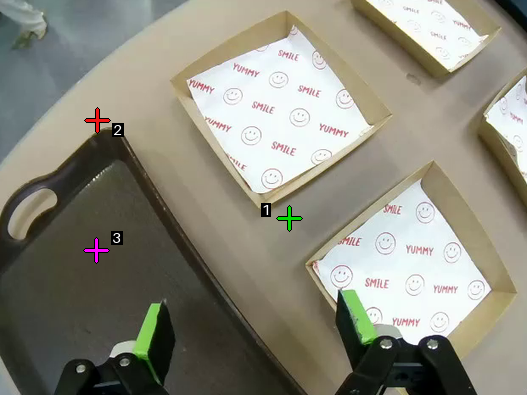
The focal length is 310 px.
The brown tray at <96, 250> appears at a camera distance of 25.7 cm.
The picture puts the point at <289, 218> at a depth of 25.3 cm.
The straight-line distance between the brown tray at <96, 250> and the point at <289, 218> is 18.1 cm.
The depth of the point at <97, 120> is 28.9 cm.
